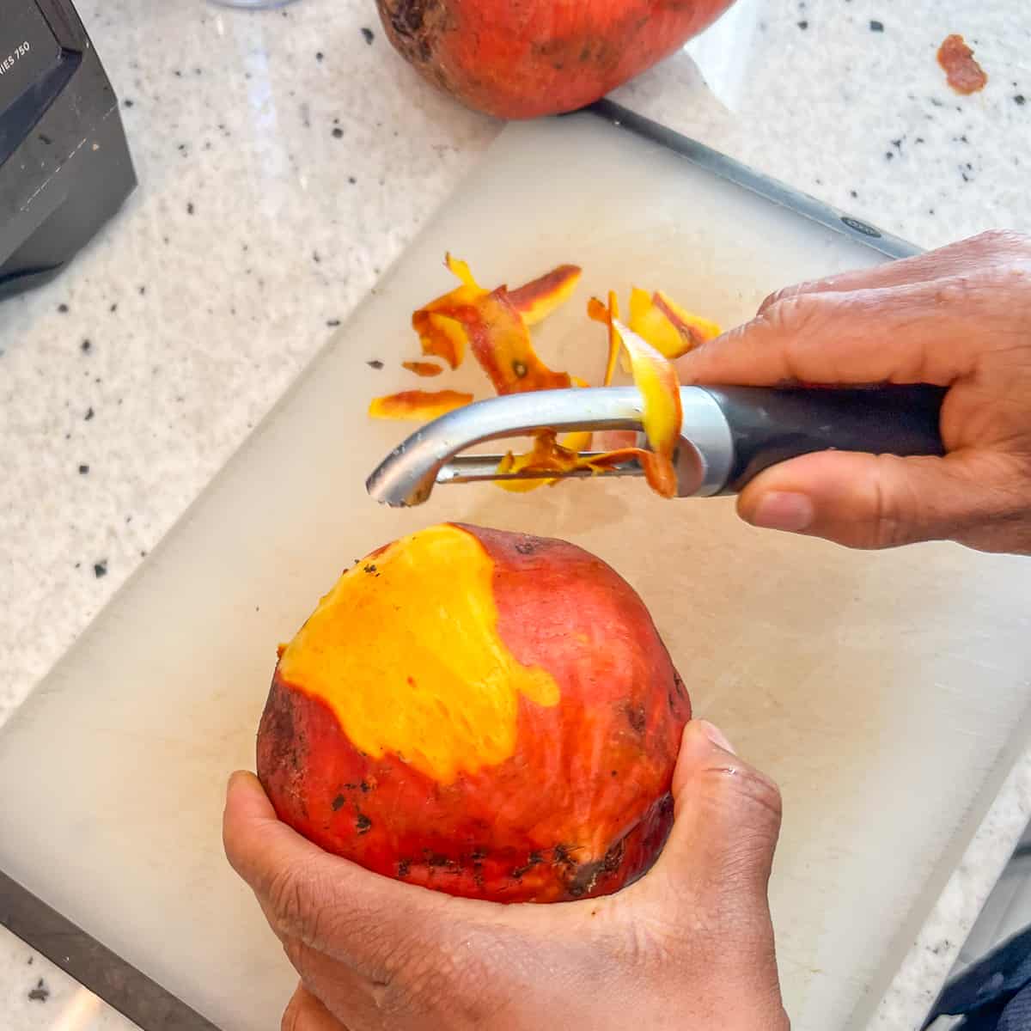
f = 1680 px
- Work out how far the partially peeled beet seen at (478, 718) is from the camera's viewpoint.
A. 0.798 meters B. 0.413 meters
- B
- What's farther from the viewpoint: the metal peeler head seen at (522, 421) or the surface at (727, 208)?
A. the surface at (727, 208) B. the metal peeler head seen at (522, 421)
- A
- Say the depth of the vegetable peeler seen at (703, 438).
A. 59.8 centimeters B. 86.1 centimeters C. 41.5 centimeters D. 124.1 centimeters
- C
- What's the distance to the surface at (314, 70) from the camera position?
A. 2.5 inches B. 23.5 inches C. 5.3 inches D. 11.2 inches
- B
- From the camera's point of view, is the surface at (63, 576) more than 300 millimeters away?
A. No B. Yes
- B
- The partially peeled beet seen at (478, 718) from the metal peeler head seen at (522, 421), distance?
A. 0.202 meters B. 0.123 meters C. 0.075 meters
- C
